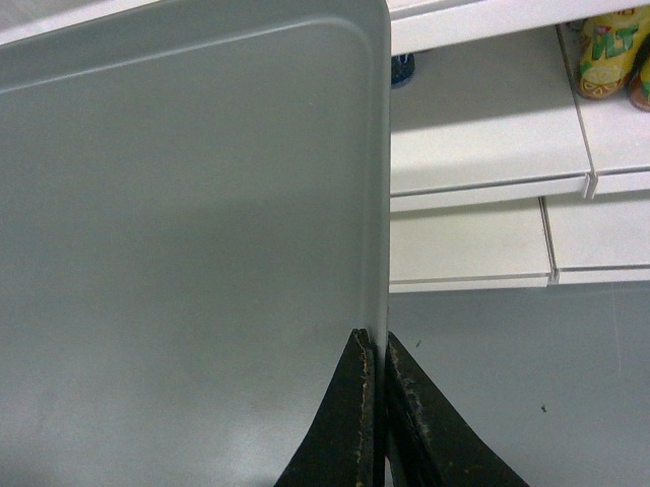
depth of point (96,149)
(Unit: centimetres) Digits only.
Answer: 16.5
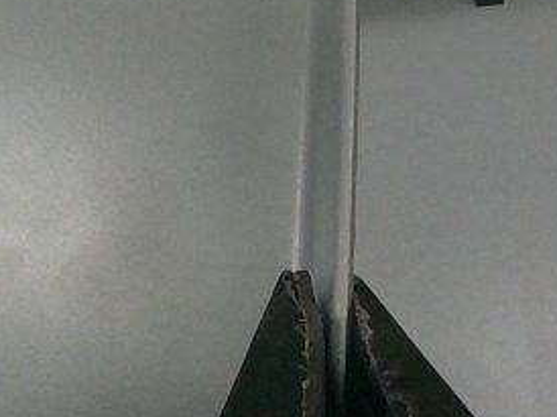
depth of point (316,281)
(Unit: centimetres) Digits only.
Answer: 9.5
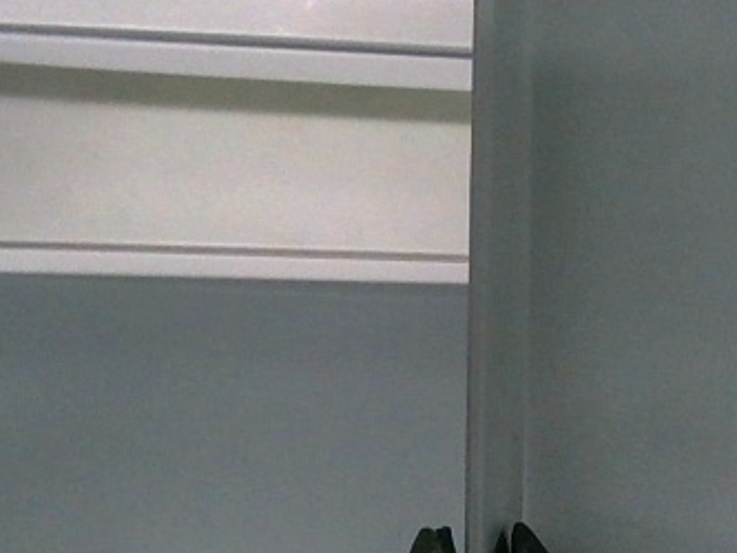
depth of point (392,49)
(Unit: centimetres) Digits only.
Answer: 60.5
